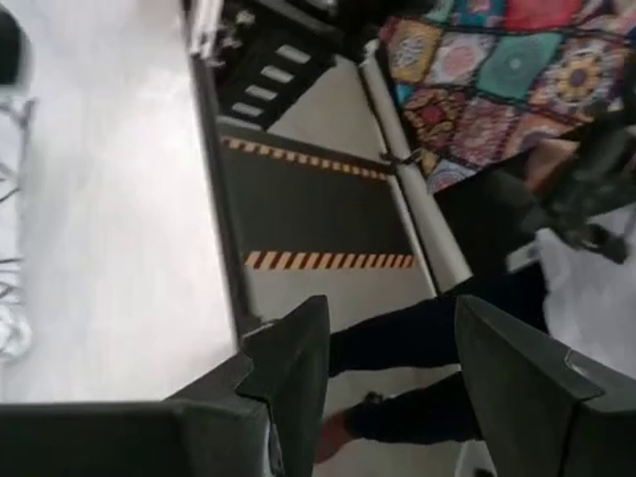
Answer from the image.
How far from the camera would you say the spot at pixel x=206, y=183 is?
Looks like 0.377 meters.
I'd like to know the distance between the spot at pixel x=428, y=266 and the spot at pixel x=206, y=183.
That's roughly 1.872 meters.
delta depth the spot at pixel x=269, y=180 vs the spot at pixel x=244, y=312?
Around 1.313 meters, I think.
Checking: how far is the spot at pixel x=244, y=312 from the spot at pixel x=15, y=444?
About 0.310 meters, straight-line.
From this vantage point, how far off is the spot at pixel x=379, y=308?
I'd estimate 1.763 meters.
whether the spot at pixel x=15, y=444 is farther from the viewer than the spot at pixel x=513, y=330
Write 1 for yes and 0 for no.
0
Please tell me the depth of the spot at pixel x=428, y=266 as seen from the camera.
The camera is 2.121 meters from the spot at pixel x=428, y=266.
